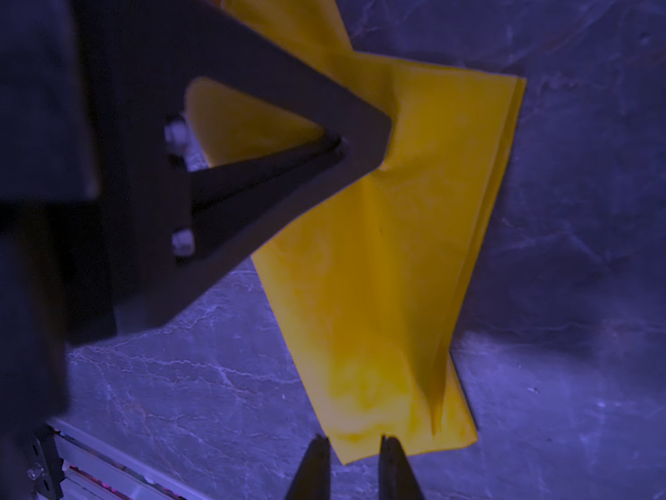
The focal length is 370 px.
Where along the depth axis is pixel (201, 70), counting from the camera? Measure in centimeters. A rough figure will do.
6cm
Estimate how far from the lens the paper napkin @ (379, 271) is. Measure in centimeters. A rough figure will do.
13cm
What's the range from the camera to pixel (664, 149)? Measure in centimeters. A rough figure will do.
9cm
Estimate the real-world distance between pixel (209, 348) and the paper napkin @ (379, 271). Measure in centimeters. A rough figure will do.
11cm
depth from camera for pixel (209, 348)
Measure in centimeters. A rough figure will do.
19cm
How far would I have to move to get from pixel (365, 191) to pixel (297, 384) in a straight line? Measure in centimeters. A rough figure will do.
9cm
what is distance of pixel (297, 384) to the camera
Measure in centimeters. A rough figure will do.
17cm
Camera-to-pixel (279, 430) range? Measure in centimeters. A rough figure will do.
18cm
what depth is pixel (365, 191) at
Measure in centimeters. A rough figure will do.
12cm
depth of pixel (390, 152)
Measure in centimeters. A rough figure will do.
12cm
